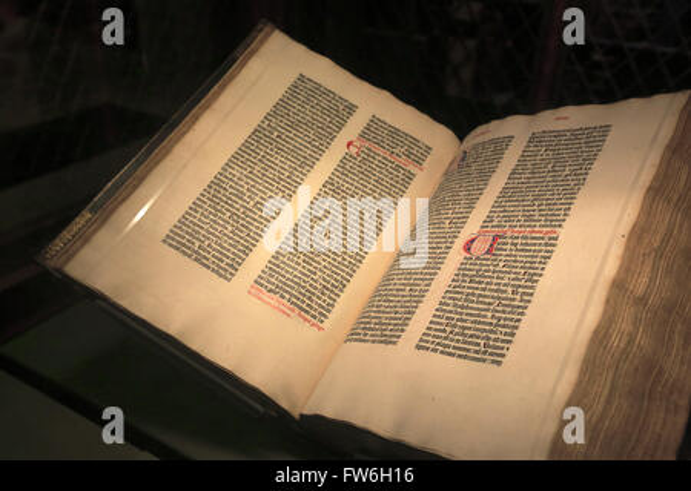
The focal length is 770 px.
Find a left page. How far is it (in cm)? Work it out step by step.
Location: (229, 220)
Edges: (168, 333), (373, 88)
Apparent span = sqrt((373 - 168)**2 + (333 - 88)**2) = 319 px
Real span ~ 38.0 cm
Depth = focal length * real span / apparent span = 770 * 38.0 / 319 = 91.7 cm
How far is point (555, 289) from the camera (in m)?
0.774
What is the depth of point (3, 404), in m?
0.939
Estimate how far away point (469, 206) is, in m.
0.922
